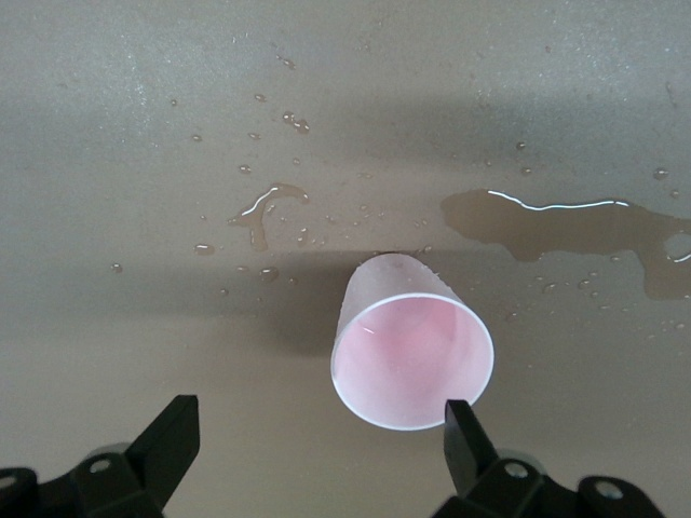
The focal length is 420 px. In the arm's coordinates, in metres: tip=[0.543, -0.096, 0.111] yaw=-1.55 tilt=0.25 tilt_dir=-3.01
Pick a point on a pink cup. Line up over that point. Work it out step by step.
Pink cup: pixel (392, 313)
Where the gripper would land: (327, 297)
Gap right in the picture ≈ 0.043 m
Gap up in the picture ≈ -0.012 m
Picture right, in the arm's axes = (cos(yaw), sin(yaw)) = (cos(-1.55), sin(-1.55)) = (0.021, -1.000)
Picture up, in the arm's axes = (-sin(yaw), cos(yaw)) = (1.000, 0.021)
Move = gap right * picture right + gap up * picture up = 0.043 * (0.021, -1.000) + (-0.012) * (1.000, 0.021) = (-0.011, -0.043) m
Goal = tip + move = (0.543, -0.096) + (-0.011, -0.043) = (0.532, -0.139) m
Length of the move = sqrt((-0.011)^2 + (-0.043)^2) = 0.044 m
Lined up to begin with (within 0.02 m)? 0.044 >= 0.02, so no
